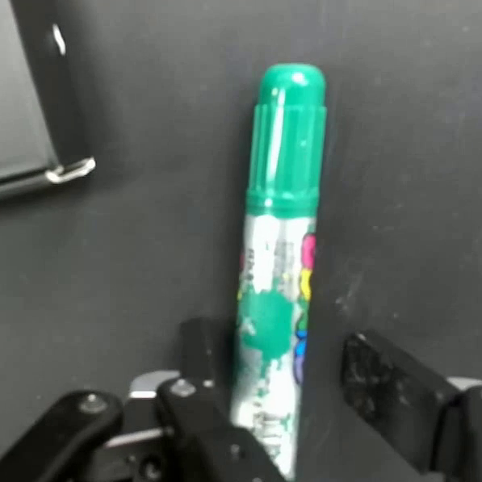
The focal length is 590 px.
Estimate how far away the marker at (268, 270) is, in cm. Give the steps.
True size ≈ 1.7 cm
Edge pixels: (241, 268), (311, 274)
Size in the image = √((311 - 241)² + (274 - 268)²) = 70 px
Distance from the camera = focal length · true size / size in the image = 590 · 1.7 / 70 = 14.3 cm
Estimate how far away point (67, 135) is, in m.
0.13
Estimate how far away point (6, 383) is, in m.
0.18
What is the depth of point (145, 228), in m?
0.16
